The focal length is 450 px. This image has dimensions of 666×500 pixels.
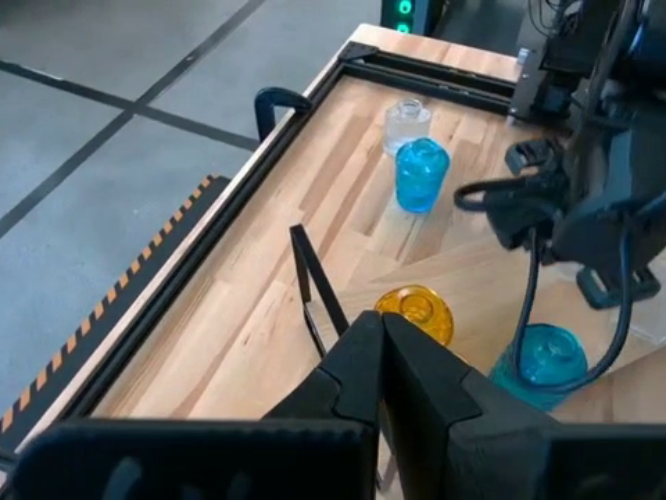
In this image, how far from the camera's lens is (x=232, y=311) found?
1.796 ft

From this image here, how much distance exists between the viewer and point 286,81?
2314 millimetres

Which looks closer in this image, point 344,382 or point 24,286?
point 344,382

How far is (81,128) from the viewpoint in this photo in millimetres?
2110

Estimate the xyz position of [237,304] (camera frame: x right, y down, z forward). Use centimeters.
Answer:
(-11.6, 6.7, 55.2)

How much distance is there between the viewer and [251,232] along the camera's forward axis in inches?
24.38

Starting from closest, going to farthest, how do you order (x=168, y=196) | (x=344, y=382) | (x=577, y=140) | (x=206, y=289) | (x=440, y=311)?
1. (x=344, y=382)
2. (x=577, y=140)
3. (x=440, y=311)
4. (x=206, y=289)
5. (x=168, y=196)

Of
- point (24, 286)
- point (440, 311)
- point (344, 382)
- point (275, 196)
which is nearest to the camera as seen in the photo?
point (344, 382)

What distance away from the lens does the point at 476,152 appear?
708mm

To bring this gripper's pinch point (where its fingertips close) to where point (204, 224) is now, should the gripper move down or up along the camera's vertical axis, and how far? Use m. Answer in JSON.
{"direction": "up", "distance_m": 0.055}

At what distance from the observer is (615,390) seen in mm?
478

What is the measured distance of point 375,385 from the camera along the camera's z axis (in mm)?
68

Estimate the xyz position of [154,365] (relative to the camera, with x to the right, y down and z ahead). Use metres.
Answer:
(-0.200, 0.130, 0.508)

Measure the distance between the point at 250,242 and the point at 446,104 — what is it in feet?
1.402

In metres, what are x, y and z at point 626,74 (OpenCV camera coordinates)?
(0.176, -0.105, 0.263)

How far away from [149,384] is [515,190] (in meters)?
0.424

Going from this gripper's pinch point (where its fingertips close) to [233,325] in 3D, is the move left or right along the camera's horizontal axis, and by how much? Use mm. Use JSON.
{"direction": "left", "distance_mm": 130}

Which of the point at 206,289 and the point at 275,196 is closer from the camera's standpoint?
the point at 206,289

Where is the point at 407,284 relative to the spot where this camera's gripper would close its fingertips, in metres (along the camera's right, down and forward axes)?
(0.072, 0.019, 0.405)

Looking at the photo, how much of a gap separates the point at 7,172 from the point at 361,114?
1.858 meters

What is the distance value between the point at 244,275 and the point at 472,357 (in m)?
0.293

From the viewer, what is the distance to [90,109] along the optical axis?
2195 millimetres

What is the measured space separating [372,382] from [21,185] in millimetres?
2260

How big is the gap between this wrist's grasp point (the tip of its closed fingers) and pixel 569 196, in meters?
0.234

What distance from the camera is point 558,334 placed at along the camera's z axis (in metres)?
0.374

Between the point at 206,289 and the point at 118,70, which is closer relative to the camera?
the point at 206,289

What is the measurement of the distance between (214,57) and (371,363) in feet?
8.798
